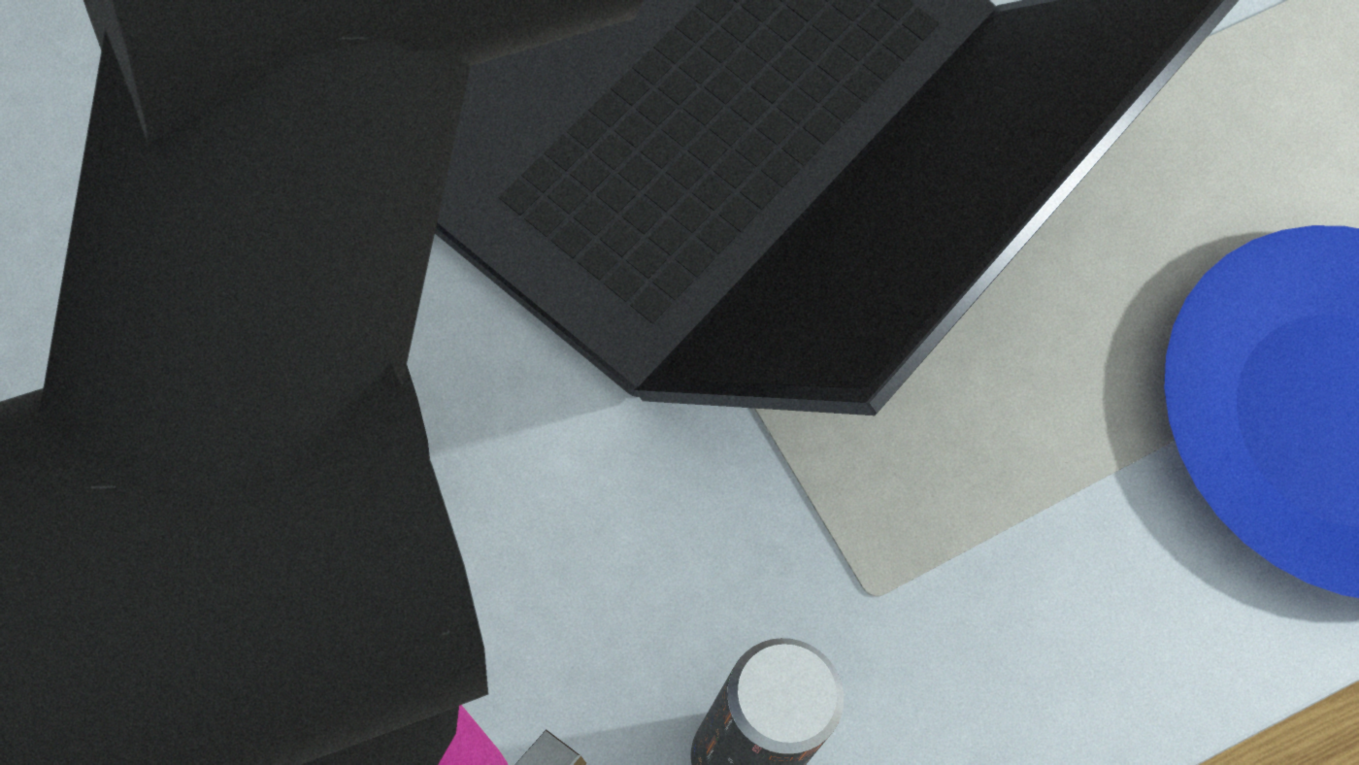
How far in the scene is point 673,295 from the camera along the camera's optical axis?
1.155 metres

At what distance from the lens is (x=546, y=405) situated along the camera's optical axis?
1135mm

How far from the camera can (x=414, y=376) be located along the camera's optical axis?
44.56 inches

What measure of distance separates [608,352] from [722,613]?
0.500 feet

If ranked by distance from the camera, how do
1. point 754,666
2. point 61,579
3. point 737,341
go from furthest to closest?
point 737,341 → point 754,666 → point 61,579

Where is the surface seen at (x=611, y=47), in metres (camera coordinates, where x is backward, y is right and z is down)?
(-1.211, -0.039, -0.191)

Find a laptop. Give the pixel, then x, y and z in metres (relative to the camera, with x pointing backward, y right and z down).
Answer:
[791, 179], at (-1.193, 0.063, -0.114)

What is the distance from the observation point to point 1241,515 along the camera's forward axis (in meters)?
1.139

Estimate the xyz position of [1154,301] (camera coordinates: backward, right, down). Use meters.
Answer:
(-1.204, 0.269, -0.046)

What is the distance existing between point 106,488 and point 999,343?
2.650 ft

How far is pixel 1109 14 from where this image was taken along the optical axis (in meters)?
1.141

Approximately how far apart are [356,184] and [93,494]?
0.082 m

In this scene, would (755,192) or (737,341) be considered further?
(755,192)

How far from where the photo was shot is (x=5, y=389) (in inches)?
43.31

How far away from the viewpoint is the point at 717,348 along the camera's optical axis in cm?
110.7

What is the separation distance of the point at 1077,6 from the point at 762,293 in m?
0.244

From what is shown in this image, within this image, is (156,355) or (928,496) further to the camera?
(928,496)

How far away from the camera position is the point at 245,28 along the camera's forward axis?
398mm
